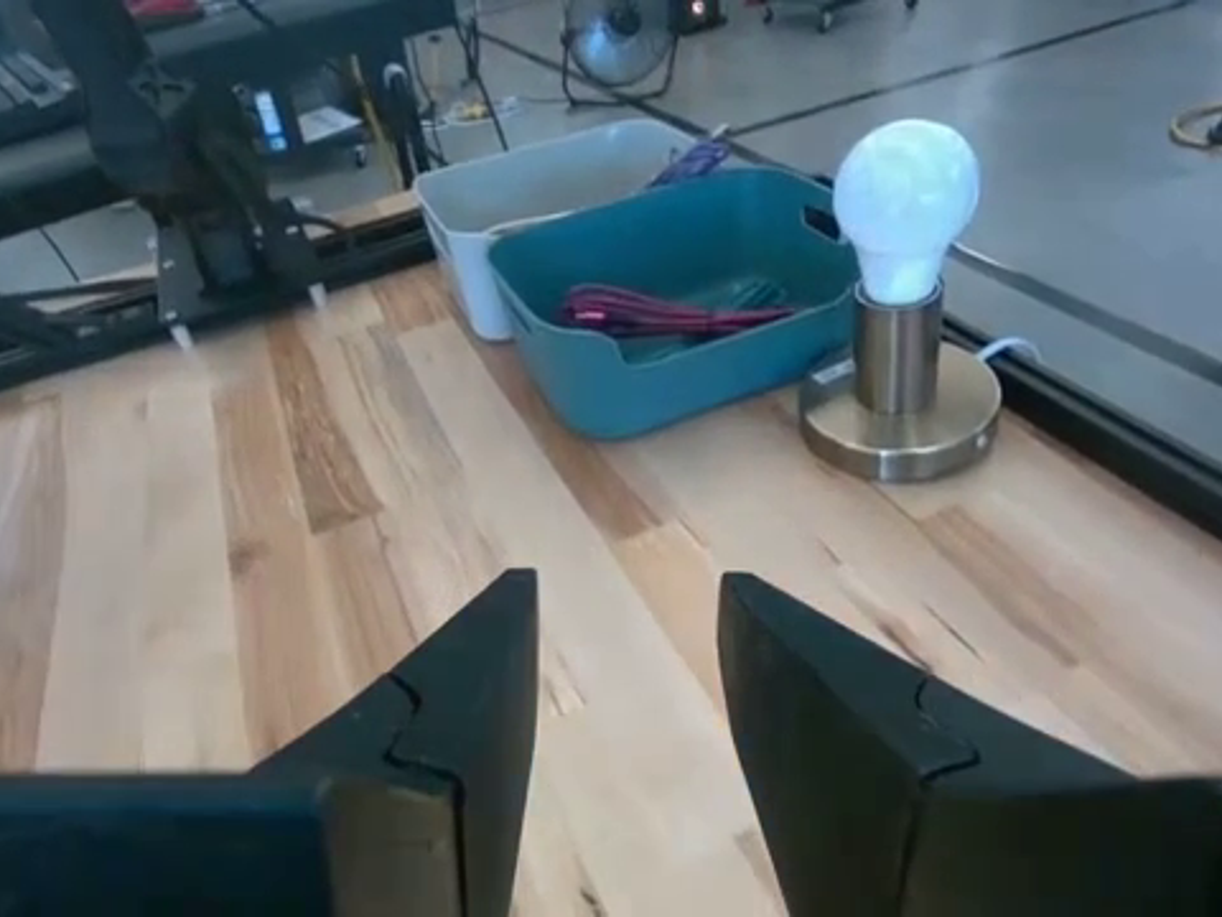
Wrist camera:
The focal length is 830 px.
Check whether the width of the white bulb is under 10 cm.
yes
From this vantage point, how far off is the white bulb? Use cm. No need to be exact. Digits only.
34
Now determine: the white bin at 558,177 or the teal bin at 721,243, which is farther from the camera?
white bin
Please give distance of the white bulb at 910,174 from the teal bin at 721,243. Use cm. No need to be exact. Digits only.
21
